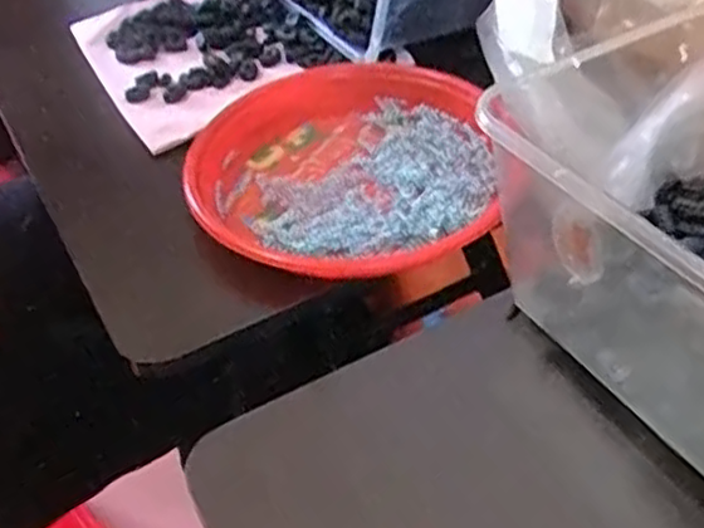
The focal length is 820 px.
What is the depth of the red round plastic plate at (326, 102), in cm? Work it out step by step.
Endpoints: (185, 203), (499, 203)
Actual size ≈ 23.5 cm
Size in the image = 499 − 185 = 314 px
Distance = focal length × actual size ÷ size in the image = 820 × 23.5 ÷ 314 = 61.4 cm
